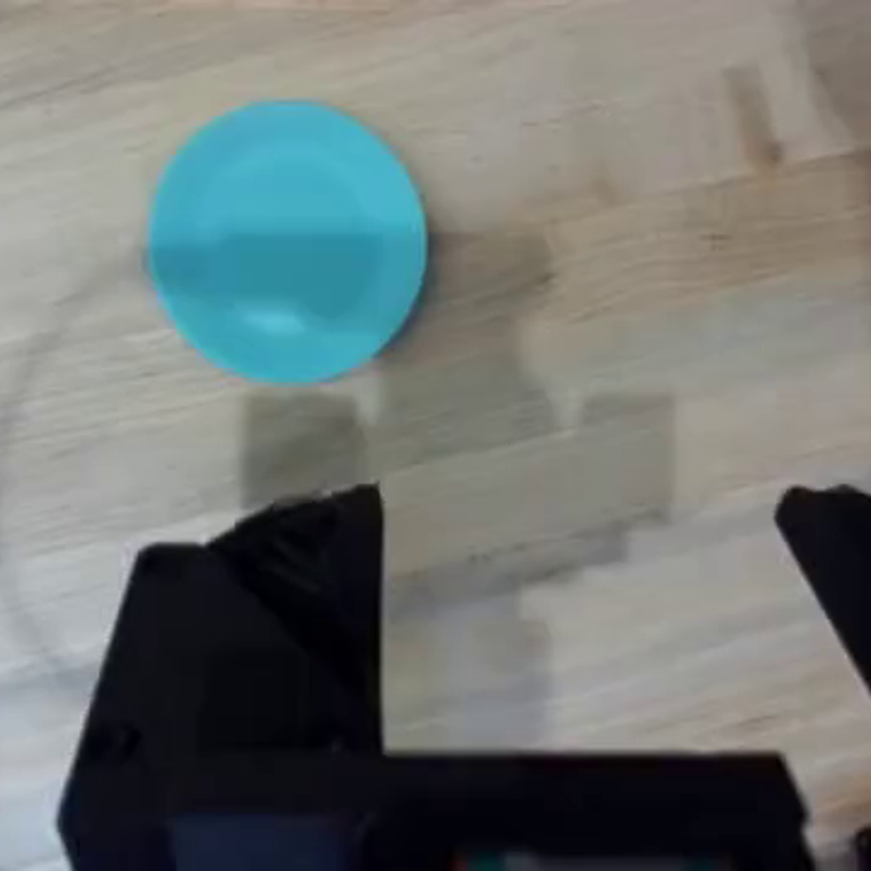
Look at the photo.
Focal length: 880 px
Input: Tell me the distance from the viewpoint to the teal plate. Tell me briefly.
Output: Close to 37.1 centimeters.
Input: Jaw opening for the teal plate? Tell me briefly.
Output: Best guess: 11.7 centimeters.
